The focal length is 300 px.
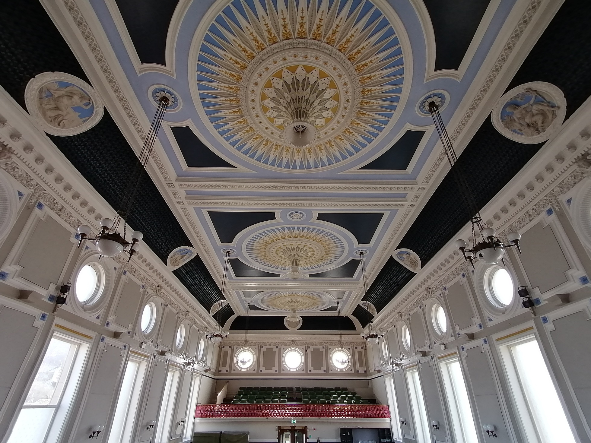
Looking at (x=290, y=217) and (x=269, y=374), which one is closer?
(x=290, y=217)

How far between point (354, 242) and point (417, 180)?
12.5 feet

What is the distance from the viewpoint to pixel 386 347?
15750mm

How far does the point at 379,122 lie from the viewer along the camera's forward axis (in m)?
6.21

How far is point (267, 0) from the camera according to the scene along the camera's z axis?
4.35 meters

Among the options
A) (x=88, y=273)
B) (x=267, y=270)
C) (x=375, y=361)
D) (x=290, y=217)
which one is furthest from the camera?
(x=375, y=361)

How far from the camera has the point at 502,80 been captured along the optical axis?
5012 millimetres

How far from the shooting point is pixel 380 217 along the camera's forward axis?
31.4 feet

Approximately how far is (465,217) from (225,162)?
19.7 feet

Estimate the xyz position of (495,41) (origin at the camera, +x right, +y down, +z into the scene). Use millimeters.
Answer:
(3013, -2705, 4586)

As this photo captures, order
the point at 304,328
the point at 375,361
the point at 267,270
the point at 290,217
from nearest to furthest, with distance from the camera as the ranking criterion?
the point at 290,217
the point at 267,270
the point at 375,361
the point at 304,328

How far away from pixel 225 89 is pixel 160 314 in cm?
846

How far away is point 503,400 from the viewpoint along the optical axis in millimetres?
6543

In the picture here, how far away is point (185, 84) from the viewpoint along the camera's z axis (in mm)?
5434

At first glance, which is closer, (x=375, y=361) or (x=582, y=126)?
(x=582, y=126)

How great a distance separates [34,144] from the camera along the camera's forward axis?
188 inches

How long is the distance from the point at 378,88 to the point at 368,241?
6.37 m

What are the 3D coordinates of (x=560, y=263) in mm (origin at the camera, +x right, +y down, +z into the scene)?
(4477, 704, 5152)

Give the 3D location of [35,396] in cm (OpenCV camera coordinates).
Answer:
(-473, 318, 555)

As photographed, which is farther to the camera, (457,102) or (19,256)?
(457,102)

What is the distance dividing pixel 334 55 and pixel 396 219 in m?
5.73

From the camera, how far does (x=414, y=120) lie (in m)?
6.16

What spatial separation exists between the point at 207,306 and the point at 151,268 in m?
6.61
